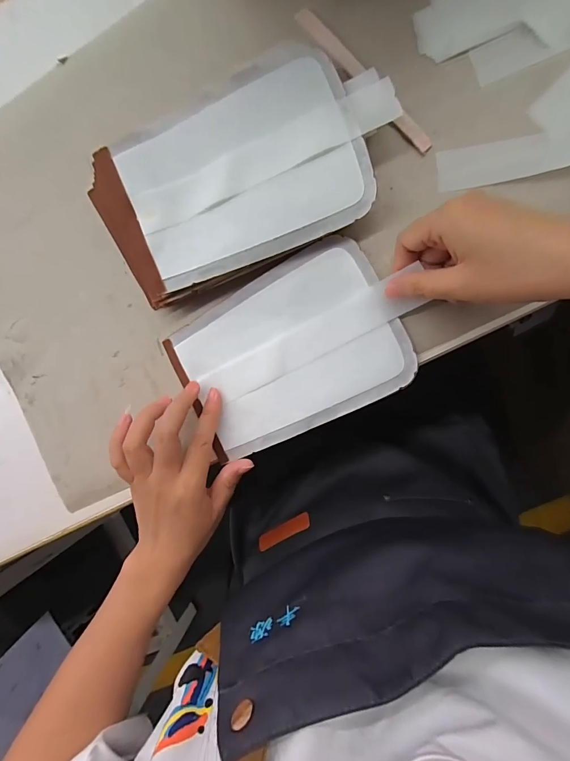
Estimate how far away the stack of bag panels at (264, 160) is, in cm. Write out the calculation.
Edge pixels: (114, 241), (392, 83)
Actual size ≈ 25.3 cm
Apparent size = √((392 - 114)² + (241 - 83)²) = 320 px
Focal length ≈ 360 px
Depth = focal length · actual size / apparent size = 360 · 25.3 / 320 = 28.5 cm
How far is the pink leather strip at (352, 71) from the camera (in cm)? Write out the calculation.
Edge pixels: (299, 11), (429, 149)
Actual size ≈ 14.7 cm
Apparent size = √((429 - 299)² + (149 - 11)²) = 190 px
Depth = focal length · actual size / apparent size = 360 · 14.7 / 190 = 27.9 cm
